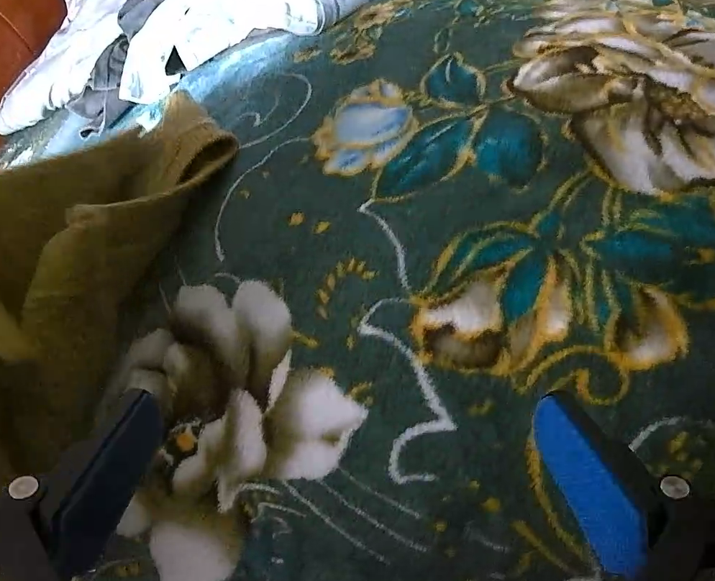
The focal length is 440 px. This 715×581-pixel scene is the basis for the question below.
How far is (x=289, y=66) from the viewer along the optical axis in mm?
338

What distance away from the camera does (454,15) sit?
10.82 inches

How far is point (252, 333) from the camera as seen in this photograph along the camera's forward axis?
0.21 metres

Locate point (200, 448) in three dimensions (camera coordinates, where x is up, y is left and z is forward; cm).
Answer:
(-7.6, 7.4, 19.1)

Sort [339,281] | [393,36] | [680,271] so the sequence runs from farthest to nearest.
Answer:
[393,36] > [339,281] > [680,271]

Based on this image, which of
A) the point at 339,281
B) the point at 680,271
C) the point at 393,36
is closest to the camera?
the point at 680,271

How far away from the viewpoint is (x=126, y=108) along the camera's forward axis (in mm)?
480

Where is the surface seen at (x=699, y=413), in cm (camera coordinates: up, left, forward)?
(-4.2, -11.3, 10.9)

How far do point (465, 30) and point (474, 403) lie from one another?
0.25 m

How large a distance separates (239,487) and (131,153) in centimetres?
24.8

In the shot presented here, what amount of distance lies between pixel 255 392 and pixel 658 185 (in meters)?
0.20

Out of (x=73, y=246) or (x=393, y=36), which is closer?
(x=73, y=246)

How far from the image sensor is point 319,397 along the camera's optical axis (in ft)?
0.58

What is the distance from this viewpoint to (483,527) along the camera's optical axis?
0.13m

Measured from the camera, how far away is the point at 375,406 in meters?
0.17

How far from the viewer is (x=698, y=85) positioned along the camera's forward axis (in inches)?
6.33

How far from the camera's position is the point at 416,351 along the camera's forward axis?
16.9 cm

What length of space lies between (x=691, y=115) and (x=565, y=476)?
18.5 centimetres

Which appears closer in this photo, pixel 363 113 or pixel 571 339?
pixel 571 339

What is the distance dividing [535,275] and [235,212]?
0.601 ft

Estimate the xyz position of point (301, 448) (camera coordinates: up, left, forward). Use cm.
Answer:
(-6.5, 2.3, 17.1)

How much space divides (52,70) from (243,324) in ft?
2.89

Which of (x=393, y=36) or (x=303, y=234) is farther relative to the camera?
(x=393, y=36)
